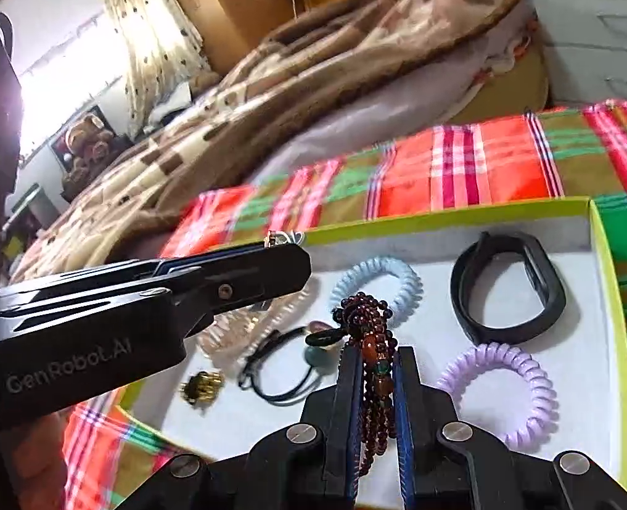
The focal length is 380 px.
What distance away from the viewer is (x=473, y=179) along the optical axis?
0.819 feet

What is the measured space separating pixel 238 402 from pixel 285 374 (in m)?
0.035

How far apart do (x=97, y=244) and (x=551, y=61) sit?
3.535 feet

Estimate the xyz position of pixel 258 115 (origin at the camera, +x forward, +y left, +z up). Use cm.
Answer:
(59.8, 9.6, 22.9)

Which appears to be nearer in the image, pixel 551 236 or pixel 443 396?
pixel 443 396

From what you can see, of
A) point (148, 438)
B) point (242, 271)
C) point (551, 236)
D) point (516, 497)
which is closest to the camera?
point (516, 497)

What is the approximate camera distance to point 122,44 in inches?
77.76

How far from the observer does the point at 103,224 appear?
82.0 cm

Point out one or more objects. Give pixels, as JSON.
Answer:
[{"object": "black band", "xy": [507, 296]}, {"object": "dark beaded bracelet", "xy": [371, 337]}, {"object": "purple coil tie", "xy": [500, 399]}, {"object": "blue coil tie", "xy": [377, 281]}, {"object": "black hair tie", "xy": [285, 380]}]

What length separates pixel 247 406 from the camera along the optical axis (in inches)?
8.15

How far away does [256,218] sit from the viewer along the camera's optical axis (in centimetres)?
36.5

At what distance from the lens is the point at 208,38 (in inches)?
81.46

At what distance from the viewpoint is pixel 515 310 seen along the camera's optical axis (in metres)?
0.167

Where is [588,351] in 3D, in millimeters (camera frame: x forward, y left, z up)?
(131, -119, -43)

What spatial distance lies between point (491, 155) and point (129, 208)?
78.7 cm

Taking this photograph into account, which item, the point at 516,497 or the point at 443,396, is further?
the point at 443,396

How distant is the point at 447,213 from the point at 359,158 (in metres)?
0.171

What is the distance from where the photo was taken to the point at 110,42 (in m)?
2.016
